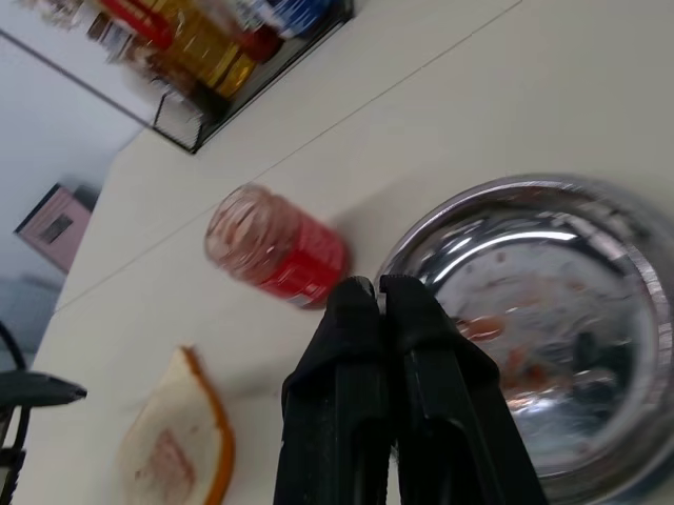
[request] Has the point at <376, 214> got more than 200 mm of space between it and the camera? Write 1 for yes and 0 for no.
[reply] 1
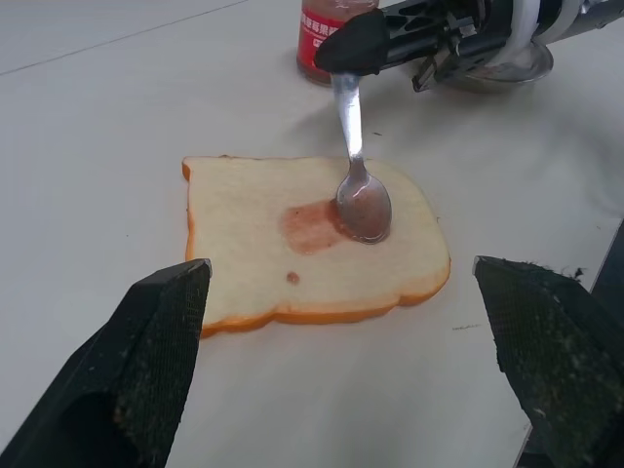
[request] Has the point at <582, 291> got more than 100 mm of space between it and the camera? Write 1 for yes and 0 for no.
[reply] 0
